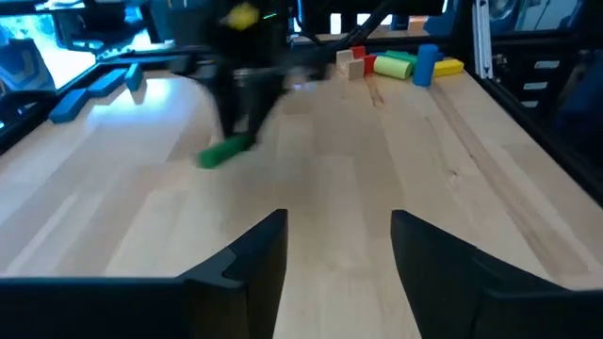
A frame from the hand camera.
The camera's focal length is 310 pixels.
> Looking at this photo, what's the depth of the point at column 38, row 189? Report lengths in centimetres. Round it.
35
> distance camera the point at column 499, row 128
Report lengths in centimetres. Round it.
40
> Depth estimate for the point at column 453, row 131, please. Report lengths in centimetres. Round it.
40
